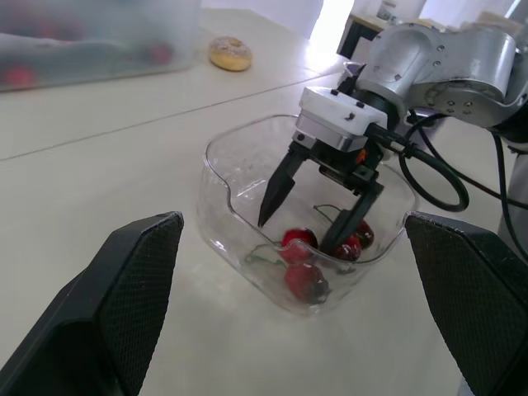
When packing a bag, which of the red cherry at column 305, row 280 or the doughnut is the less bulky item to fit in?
the red cherry
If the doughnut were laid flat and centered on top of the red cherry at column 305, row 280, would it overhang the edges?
yes
